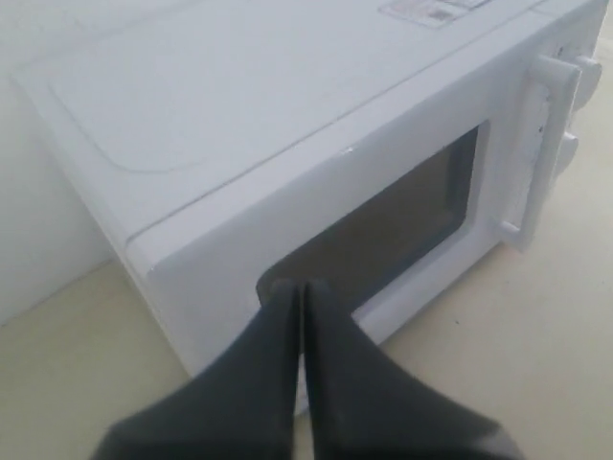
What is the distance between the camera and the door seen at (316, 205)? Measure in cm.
29.6
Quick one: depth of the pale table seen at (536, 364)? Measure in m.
0.445
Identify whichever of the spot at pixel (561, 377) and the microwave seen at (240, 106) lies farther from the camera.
spot at pixel (561, 377)
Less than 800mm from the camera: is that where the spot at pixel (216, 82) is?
Yes
